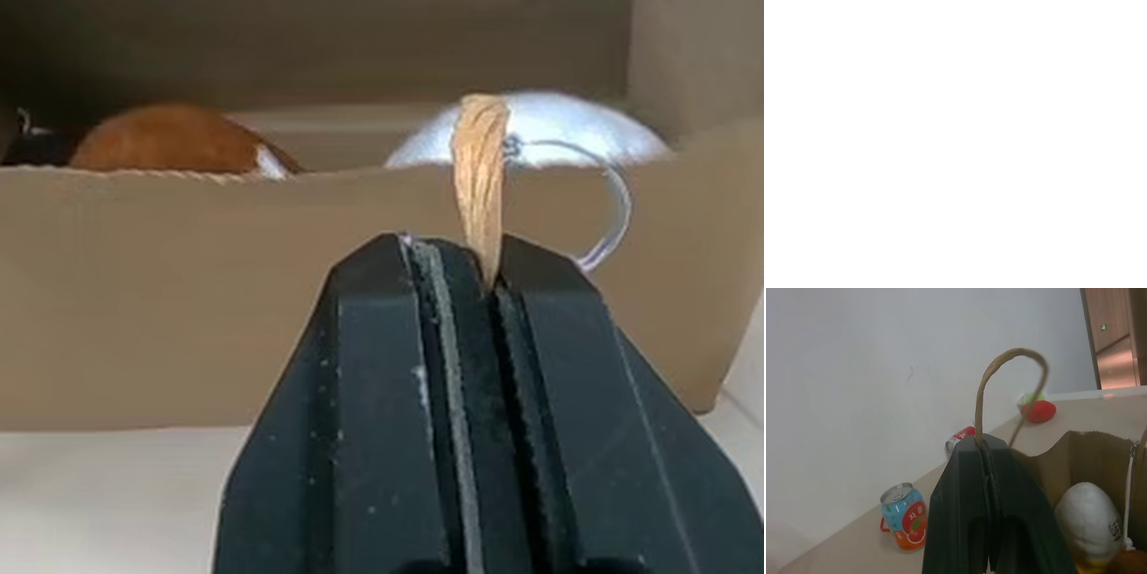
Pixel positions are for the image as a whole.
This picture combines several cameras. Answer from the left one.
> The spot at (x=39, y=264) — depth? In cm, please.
17.4
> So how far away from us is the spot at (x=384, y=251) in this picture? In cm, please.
8.2
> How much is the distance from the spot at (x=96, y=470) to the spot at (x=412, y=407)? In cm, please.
19.8
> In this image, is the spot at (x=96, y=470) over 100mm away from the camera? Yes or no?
Yes.
